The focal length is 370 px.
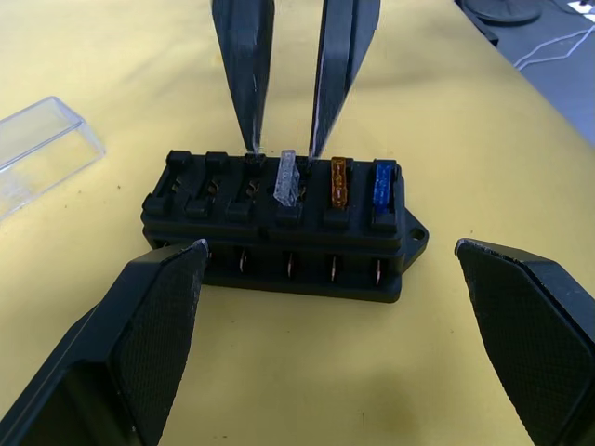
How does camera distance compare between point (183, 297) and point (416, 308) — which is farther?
point (416, 308)

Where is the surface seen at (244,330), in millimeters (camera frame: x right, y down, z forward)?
(-19, 38, 129)

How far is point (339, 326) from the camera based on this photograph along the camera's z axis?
0.421 ft

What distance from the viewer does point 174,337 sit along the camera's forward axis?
0.253 ft

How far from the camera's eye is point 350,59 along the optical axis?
10.8cm

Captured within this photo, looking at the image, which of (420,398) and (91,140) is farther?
(91,140)

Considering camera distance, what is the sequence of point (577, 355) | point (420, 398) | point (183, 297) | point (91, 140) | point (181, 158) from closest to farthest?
point (577, 355) < point (183, 297) < point (420, 398) < point (181, 158) < point (91, 140)

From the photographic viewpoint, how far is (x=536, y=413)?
0.069m

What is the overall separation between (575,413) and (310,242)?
0.081m

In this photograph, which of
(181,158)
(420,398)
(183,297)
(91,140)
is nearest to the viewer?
(183,297)

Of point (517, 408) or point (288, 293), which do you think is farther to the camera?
point (288, 293)

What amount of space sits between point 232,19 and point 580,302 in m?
0.113

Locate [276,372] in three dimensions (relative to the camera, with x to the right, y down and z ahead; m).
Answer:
(-0.007, 0.048, 0.119)

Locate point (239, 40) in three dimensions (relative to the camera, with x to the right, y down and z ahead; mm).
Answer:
(-18, -56, 110)

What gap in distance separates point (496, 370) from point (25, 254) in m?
0.176

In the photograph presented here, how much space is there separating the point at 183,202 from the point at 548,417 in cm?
12.0

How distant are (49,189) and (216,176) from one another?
3.63 inches

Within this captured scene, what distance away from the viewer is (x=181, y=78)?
0.710ft

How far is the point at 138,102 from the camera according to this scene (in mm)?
206

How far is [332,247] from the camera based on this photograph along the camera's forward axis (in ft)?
0.407

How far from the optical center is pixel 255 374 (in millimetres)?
118

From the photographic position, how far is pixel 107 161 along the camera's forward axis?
0.181m

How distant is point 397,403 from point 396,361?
0.013 metres
